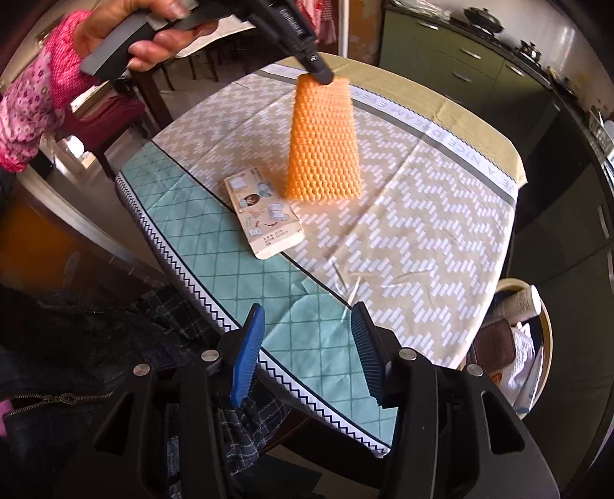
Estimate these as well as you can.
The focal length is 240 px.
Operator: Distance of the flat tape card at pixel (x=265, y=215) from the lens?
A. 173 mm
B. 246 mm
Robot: B. 246 mm
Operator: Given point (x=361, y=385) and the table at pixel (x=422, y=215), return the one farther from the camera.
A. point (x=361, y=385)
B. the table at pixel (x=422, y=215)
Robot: B. the table at pixel (x=422, y=215)
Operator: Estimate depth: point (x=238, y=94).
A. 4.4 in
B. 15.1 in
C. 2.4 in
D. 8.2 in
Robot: B. 15.1 in
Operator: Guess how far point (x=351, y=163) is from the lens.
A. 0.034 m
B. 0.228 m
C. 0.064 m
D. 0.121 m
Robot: B. 0.228 m
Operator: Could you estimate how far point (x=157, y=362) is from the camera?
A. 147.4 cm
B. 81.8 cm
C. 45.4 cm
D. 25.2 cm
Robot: D. 25.2 cm
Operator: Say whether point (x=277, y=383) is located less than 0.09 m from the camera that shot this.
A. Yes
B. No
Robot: B. No
